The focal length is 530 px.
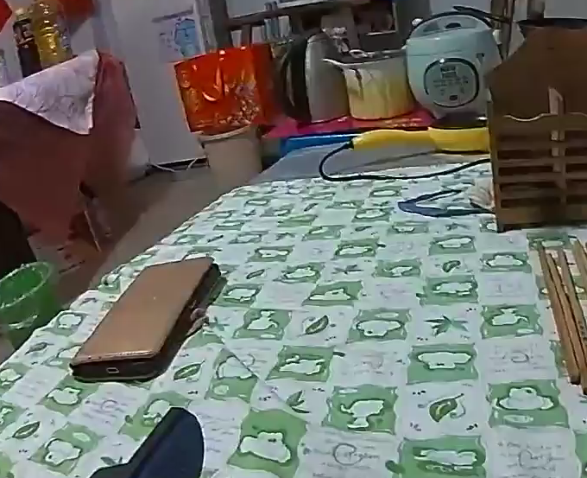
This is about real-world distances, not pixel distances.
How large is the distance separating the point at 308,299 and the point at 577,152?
0.951ft

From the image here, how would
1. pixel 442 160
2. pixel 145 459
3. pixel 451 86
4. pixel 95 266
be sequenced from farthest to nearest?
1. pixel 95 266
2. pixel 451 86
3. pixel 442 160
4. pixel 145 459

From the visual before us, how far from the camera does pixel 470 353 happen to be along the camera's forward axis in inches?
12.78

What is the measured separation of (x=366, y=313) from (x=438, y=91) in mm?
791

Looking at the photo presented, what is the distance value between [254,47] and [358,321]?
1.938 m

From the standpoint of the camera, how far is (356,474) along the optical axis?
0.798 feet

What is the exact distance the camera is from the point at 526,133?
46.1 cm

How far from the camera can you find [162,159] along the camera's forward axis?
9.671ft

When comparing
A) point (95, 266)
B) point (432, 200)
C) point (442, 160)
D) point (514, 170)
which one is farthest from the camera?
point (95, 266)

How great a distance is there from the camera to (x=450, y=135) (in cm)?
84.6

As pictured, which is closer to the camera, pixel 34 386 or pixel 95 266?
pixel 34 386

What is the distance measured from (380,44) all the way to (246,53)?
24.62 inches

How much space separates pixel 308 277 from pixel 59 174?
1.538 meters

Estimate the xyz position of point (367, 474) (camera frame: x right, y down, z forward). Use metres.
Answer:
(0.033, 0.116, 0.243)

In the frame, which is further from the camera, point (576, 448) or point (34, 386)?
point (34, 386)

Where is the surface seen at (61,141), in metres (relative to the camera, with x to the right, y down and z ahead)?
(-0.825, -0.337, 1.718)

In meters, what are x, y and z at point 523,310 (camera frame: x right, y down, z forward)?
(0.166, 0.052, 0.357)

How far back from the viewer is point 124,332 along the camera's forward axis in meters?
0.407

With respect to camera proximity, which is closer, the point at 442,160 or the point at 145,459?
the point at 145,459

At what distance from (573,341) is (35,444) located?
36.5 cm

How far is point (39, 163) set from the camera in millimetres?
1628

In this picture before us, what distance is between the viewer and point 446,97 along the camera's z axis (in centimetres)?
105.6

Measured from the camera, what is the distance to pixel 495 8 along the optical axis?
7.574 ft
